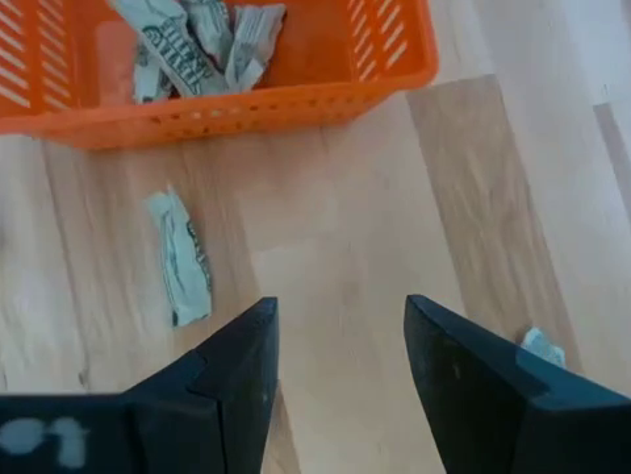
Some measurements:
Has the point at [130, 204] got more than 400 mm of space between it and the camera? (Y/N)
N

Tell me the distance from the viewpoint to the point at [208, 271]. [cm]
18.2 cm

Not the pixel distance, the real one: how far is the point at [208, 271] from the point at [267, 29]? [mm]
107 mm

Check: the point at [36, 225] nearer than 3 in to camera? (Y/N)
N

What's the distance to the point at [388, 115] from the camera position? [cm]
20.0 cm

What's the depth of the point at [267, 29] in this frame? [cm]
18.2 cm

